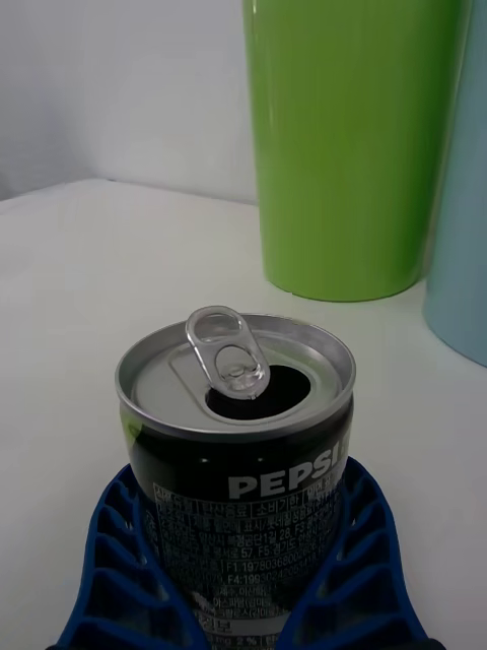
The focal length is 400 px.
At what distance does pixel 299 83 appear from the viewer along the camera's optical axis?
0.823 ft

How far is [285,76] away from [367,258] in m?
0.138

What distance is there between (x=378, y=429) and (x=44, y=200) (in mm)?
733

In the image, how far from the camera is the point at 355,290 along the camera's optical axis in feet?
1.049

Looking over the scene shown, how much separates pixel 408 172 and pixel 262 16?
0.447 ft

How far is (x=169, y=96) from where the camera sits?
1.905 feet

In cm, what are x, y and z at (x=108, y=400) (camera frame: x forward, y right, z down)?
(25.4, -8.4, 4.6)

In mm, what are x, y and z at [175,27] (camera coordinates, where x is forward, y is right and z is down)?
(515, -84, -393)

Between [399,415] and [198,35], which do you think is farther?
[198,35]

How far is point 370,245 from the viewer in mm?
298

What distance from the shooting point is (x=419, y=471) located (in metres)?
0.190

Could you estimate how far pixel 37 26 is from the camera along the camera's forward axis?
0.712 meters

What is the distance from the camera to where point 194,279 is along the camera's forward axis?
39.0 cm

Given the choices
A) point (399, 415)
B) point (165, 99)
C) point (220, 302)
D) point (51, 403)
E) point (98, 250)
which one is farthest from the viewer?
point (165, 99)

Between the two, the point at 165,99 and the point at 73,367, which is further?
the point at 165,99

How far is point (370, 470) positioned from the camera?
0.193 m

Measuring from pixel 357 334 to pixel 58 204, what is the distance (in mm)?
607

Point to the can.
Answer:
(237, 427)
